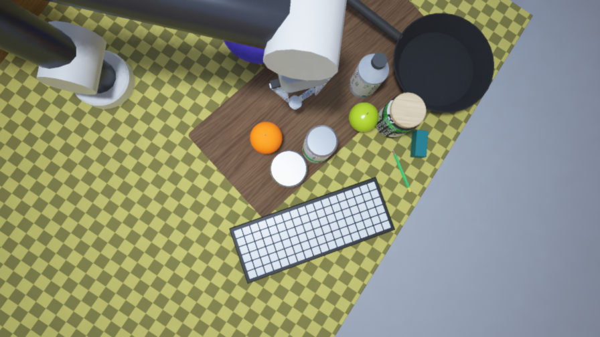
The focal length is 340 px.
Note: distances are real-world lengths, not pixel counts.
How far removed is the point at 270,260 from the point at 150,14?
545mm

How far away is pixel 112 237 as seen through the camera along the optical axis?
29.83 inches

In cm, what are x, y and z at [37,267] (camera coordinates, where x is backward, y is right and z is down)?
(-74.5, -58.1, 21.9)

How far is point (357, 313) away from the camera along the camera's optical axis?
149.1 cm

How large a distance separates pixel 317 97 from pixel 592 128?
5.214 feet

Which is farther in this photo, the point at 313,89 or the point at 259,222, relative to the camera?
the point at 259,222

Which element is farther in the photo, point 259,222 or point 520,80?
point 520,80

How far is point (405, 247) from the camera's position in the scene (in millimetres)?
1526

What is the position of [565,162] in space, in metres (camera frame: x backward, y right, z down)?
(-1.596, 1.260, -0.030)

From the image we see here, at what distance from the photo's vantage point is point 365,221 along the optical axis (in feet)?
2.526

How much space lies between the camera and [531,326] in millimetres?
1522

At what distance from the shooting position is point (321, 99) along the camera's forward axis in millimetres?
807

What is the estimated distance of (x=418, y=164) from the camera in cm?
80.5

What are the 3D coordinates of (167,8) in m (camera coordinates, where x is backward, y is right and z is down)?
(-0.376, -0.148, -0.179)

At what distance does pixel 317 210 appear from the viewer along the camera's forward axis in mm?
770

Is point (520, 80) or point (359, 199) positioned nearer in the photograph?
point (359, 199)

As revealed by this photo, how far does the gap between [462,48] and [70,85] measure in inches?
34.29

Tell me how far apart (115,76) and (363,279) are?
72.5 cm

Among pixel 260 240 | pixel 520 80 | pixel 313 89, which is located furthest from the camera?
pixel 520 80

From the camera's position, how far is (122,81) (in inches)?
29.67

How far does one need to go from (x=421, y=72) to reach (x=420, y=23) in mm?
113

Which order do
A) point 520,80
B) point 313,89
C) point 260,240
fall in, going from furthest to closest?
point 520,80 → point 260,240 → point 313,89

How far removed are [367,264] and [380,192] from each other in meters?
0.170
